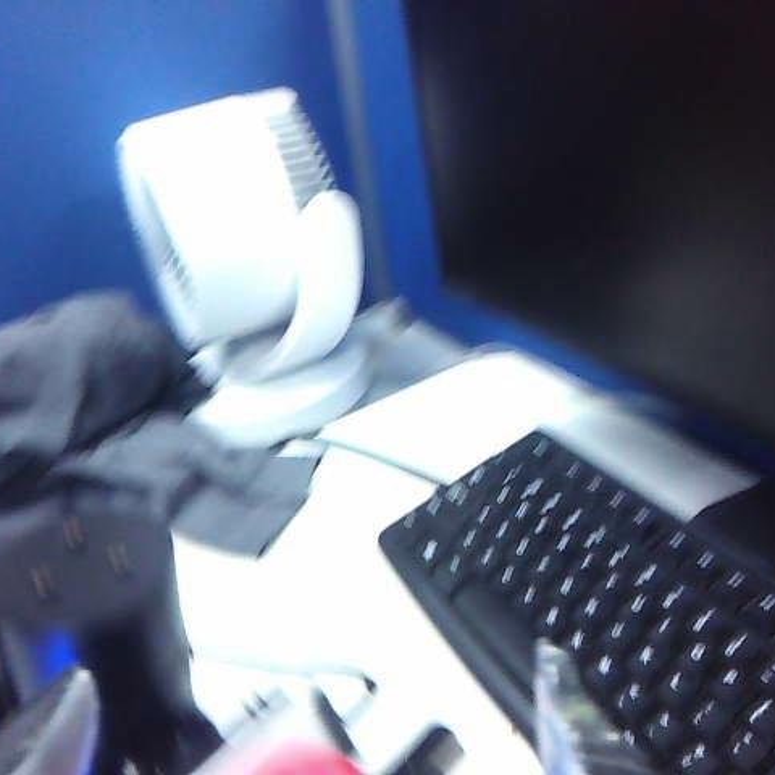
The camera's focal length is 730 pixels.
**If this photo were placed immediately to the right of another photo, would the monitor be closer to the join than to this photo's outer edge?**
No.

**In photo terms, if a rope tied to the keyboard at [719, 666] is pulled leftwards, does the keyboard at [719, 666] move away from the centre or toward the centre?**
Toward the centre.

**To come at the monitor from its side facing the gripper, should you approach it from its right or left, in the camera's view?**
Left.

